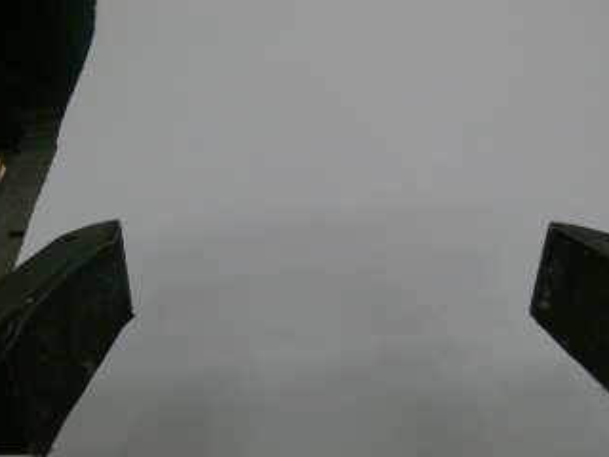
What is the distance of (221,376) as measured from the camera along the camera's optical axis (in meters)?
0.14

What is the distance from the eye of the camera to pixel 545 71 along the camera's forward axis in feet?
0.85

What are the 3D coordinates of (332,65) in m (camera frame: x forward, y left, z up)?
(0.272, -0.018, 0.107)

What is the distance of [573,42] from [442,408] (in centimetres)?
26.7

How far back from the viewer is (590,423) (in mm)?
132

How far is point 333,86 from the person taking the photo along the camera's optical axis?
0.26 metres

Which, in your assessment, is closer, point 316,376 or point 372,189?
point 316,376

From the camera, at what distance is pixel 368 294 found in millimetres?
164

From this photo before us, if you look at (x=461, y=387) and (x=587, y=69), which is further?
(x=587, y=69)

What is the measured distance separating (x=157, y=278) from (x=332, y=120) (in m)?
0.13

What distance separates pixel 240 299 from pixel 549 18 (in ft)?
0.99

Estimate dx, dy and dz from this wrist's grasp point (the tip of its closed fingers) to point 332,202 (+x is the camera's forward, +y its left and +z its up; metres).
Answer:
(0.084, -0.008, 0.014)

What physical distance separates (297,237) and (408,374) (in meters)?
0.07

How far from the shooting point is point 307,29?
0.30 m

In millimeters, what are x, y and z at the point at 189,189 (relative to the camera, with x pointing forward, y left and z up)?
(206, 58, 20)

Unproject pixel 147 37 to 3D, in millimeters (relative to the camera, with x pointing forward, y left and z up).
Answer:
(304, 118, 143)

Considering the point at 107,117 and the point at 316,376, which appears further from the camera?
the point at 107,117

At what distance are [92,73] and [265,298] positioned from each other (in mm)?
221

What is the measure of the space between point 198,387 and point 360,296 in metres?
0.07

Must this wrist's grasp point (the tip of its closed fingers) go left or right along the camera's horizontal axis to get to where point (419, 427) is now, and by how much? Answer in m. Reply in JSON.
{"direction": "right", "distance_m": 0.031}

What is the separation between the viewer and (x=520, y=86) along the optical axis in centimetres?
25.1

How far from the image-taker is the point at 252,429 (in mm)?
134

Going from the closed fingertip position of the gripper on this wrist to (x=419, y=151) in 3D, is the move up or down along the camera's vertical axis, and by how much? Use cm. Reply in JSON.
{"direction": "up", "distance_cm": 4.2}

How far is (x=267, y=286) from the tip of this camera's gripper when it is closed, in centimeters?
6.3

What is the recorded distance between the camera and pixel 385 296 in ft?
0.54
